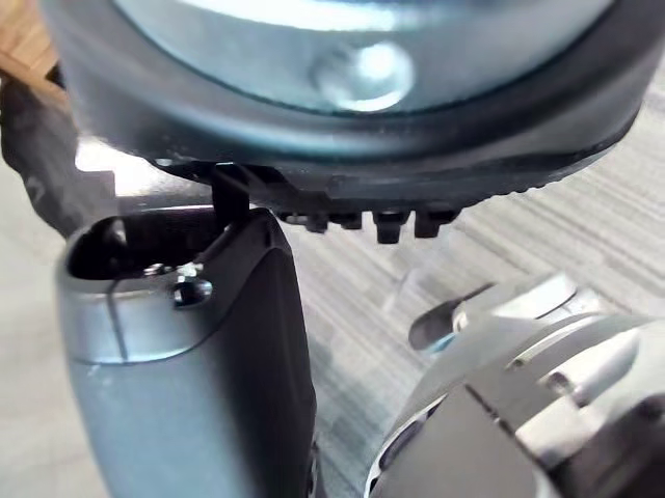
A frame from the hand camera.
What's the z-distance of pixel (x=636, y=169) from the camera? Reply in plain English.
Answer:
Pixel (x=636, y=169) has a depth from the camera of 51.7 cm.
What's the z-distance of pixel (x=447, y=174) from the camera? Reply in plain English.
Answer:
Pixel (x=447, y=174) has a depth from the camera of 6.3 cm.
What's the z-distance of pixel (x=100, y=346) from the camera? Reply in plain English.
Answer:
Pixel (x=100, y=346) has a depth from the camera of 4.5 cm.
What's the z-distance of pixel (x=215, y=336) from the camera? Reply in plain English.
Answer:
Pixel (x=215, y=336) has a depth from the camera of 5.0 cm.
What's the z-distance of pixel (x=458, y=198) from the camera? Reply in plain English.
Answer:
Pixel (x=458, y=198) has a depth from the camera of 7.5 cm.
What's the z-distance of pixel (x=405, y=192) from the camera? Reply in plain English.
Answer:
Pixel (x=405, y=192) has a depth from the camera of 7.1 cm.
